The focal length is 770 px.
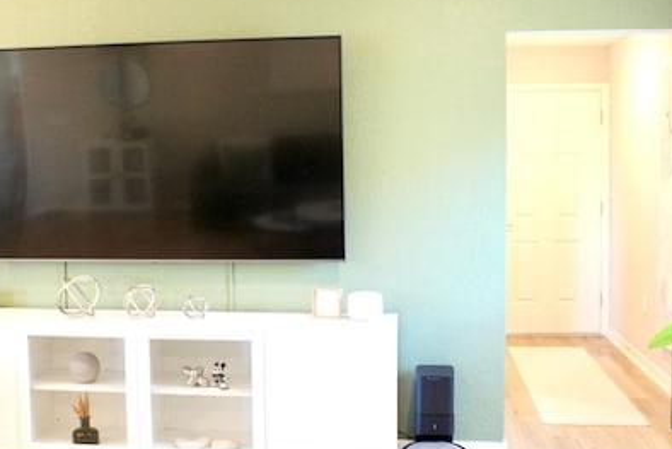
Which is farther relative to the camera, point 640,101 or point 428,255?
point 640,101

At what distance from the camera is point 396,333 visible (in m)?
3.40

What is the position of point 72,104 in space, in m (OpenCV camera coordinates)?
(-1.22, -0.55, 3.47)

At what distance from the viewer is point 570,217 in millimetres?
6103

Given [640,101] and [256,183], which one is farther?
[640,101]

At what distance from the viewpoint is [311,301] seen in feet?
11.8

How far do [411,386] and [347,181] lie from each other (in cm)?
99

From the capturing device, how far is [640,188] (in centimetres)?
522

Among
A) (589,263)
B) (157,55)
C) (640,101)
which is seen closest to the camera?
(157,55)

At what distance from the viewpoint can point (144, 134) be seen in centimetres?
345

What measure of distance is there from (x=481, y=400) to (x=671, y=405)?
1.35 metres

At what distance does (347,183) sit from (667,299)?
2.25m

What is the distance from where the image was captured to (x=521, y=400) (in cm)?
450

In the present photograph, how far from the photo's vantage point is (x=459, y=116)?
3529mm

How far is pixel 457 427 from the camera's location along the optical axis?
369 centimetres

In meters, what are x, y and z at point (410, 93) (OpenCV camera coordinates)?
(0.34, -0.60, 3.53)

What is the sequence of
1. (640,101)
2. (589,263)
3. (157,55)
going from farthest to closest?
(589,263), (640,101), (157,55)

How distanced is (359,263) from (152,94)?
1224mm

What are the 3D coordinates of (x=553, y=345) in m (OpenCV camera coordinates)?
(1.58, 0.88, 5.81)

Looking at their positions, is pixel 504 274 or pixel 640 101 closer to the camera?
pixel 504 274

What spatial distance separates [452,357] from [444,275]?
1.25 ft

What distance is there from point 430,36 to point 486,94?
1.20ft

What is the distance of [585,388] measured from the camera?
15.6 ft
